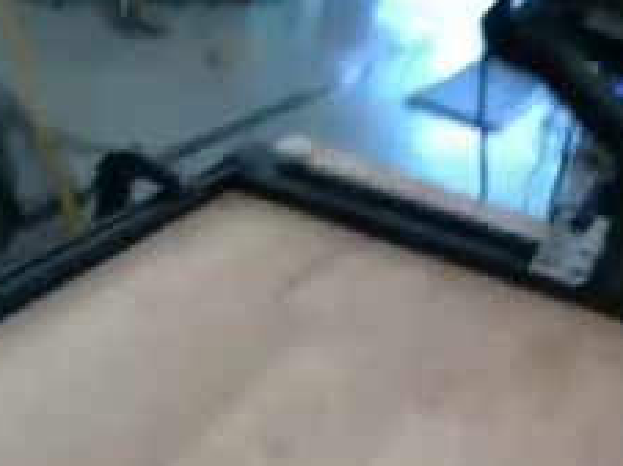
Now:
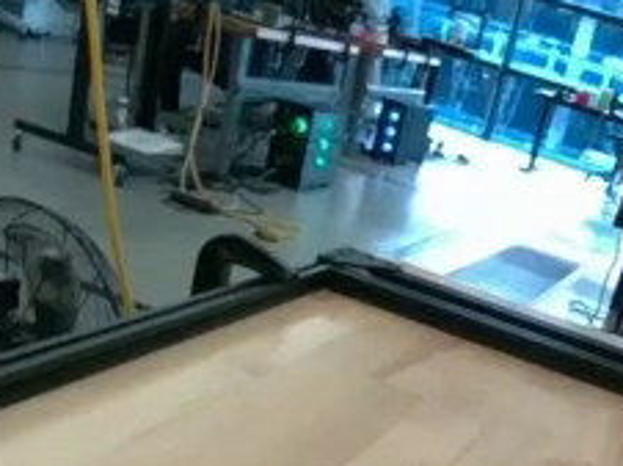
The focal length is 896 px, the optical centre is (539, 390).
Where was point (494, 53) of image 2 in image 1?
out of view
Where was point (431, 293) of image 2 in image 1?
[337, 190]
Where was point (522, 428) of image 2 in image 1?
[418, 340]
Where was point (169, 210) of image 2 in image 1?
[111, 35]
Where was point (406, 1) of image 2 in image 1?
out of view
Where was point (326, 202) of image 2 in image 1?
[282, 15]
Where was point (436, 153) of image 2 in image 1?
out of view
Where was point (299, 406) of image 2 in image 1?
[195, 340]
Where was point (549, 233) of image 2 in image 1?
hidden
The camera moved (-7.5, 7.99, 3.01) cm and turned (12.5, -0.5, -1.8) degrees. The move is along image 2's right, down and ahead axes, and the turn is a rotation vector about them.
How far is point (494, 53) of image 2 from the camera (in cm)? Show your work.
In image 1: out of view, so can't triangulate
Depth ≈ 481.0 cm
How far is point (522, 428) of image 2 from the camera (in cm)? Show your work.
In image 1: (418, 340)
Lens distortion: small
Corrected for the turn = (418, 340) rotated by (-12.5, 0.5, 1.8) degrees = (423, 533)
Parallax in y = 533 − 428 = 105 px
Pixels from centre = 533 − 390 = 143 px
Depth = (focal length × move down − pixels from centre × move ahead) / parallax = (896 × 7.99 − 143 × 3.01) / 105 = (7159.04 − 430.43) / 105 = 6728.61 / 105 = 64.1 cm
